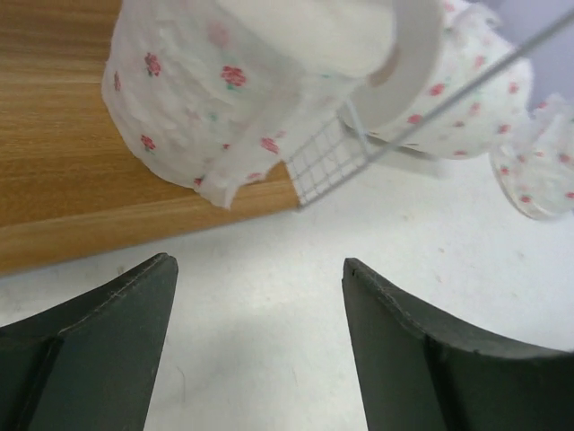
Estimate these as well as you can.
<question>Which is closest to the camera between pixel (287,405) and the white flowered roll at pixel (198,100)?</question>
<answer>The white flowered roll at pixel (198,100).</answer>
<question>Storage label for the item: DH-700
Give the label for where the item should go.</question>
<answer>DH-700</answer>
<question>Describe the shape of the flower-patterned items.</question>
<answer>Roughly cylindrical</answer>
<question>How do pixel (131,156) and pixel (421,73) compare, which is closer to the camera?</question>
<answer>Pixel (131,156).</answer>
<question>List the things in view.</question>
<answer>Flowered rolls, brown wooden surface, wire grid, white surface, black gripper fingers</answer>
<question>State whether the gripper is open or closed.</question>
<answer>Open</answer>
